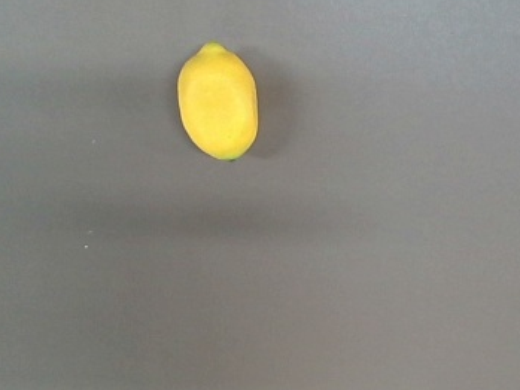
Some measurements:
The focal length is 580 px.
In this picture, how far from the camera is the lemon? 16.9 inches.
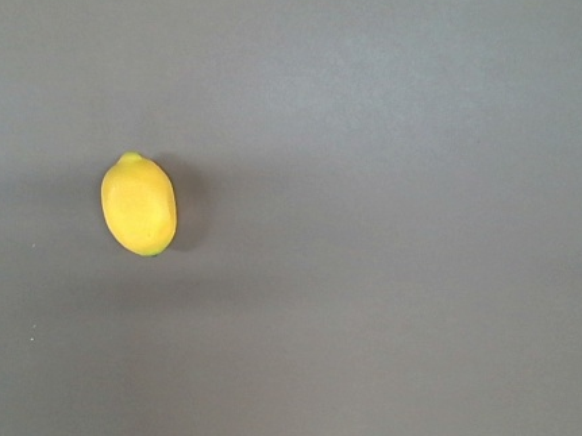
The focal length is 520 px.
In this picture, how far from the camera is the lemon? 17.2 inches.
